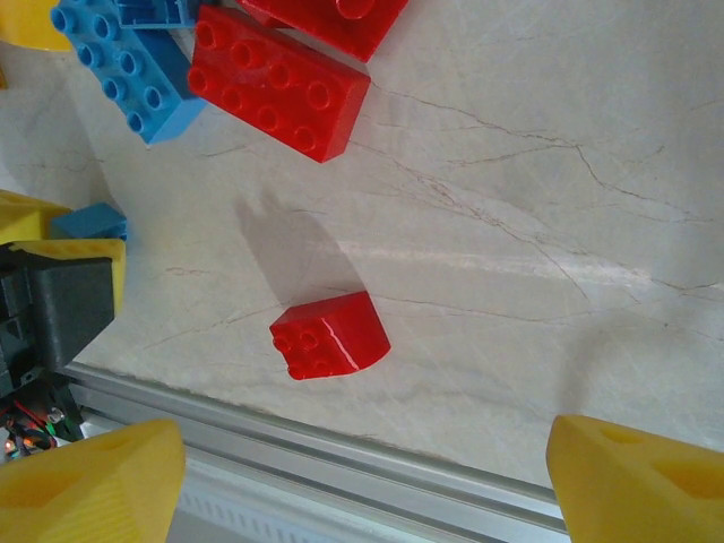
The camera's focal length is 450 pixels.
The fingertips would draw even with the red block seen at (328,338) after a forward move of ten centimetres.
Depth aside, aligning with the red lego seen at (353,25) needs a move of zero centimetres to the left and eight centimetres up.
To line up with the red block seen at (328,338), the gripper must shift left.
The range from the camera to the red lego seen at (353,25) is fourteen centimetres.
